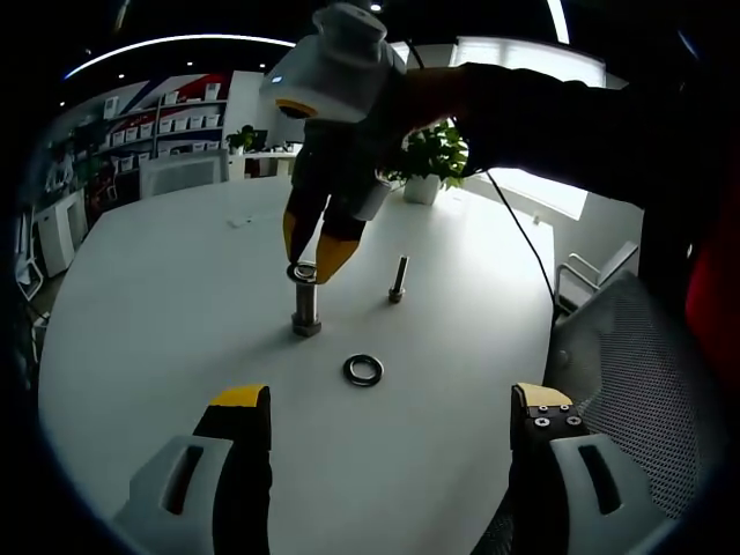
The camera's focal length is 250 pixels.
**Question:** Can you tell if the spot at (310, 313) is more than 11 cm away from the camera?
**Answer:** Yes

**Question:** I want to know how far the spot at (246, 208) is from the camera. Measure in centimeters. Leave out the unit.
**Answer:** 55.5

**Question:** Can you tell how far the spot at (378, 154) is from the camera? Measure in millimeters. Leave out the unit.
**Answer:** 146

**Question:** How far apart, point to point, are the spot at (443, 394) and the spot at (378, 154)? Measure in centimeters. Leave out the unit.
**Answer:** 20.5

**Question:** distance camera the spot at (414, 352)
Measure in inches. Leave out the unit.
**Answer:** 9.7

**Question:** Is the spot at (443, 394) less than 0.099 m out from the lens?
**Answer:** No

